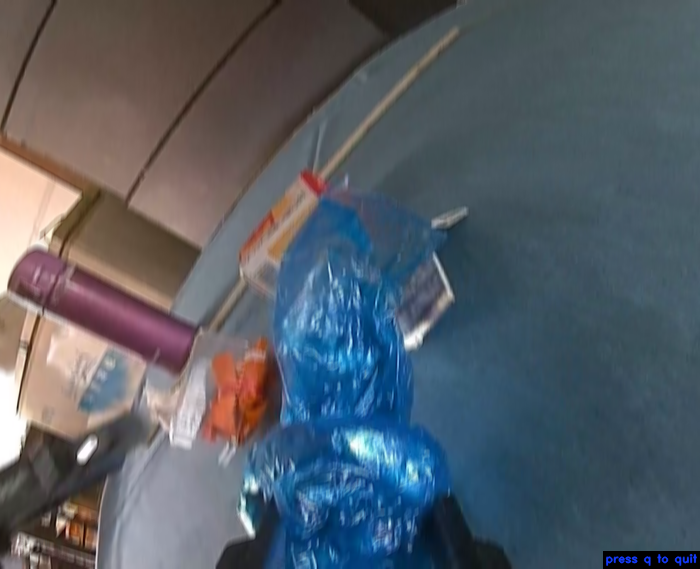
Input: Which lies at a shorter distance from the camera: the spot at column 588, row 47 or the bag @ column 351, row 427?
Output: the bag @ column 351, row 427
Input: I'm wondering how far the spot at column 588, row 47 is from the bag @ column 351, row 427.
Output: 11.3 inches
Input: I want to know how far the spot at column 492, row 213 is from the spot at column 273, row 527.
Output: 7.0 inches
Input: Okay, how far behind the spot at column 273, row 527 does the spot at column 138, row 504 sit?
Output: 11.4 inches
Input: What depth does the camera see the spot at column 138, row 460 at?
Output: 17.5 inches
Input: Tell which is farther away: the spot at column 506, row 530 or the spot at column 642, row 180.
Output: the spot at column 642, row 180
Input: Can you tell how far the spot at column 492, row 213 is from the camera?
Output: 8.4 inches
